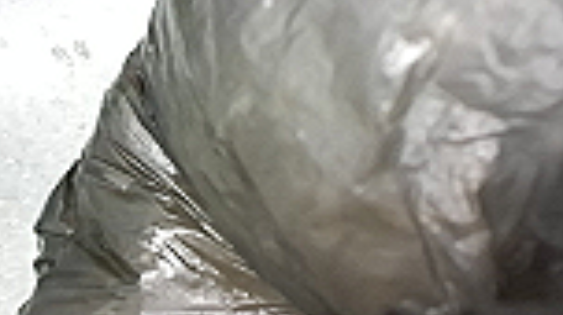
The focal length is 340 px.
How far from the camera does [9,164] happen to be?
587 millimetres

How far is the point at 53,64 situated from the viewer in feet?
1.984

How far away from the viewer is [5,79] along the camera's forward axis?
0.582 meters

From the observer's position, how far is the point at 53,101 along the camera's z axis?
603 millimetres

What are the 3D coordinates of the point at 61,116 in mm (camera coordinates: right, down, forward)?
(-395, -73, 606)

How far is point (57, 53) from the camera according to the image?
1.993 feet

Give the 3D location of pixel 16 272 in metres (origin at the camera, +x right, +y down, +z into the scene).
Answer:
(-0.467, 0.203, 0.595)

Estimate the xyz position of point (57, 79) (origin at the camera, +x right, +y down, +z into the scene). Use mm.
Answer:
(-401, -139, 606)

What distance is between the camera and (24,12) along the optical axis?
0.594m

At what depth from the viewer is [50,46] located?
60.4cm

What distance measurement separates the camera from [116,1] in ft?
2.101

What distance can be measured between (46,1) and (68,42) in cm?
7.8

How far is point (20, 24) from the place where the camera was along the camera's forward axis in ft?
1.941

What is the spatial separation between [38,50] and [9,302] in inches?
17.55
